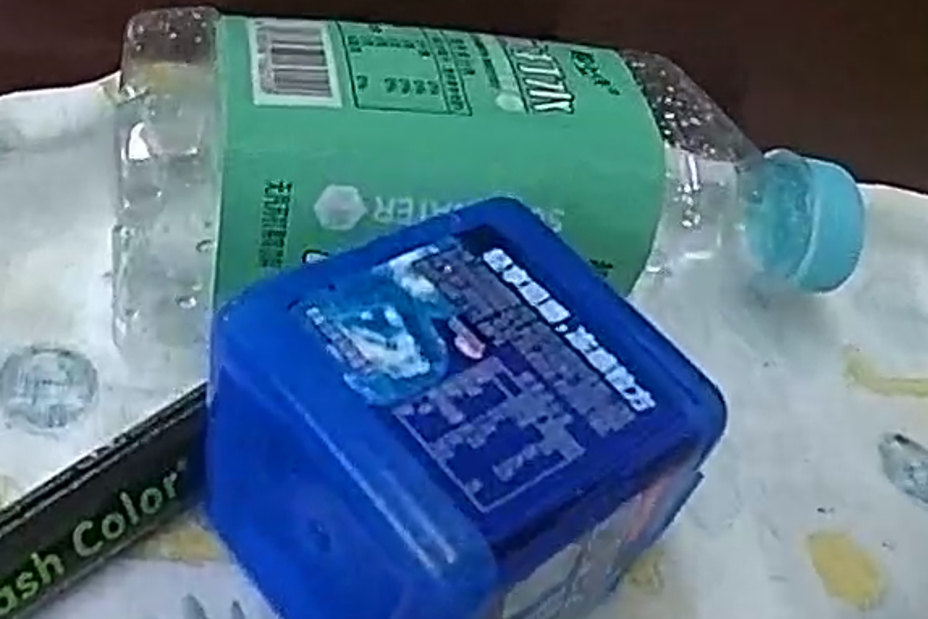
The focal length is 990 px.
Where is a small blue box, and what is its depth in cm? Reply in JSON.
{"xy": [447, 432], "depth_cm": 11.5}
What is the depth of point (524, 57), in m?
0.163
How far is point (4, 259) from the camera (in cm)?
18.1
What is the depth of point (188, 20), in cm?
15.2
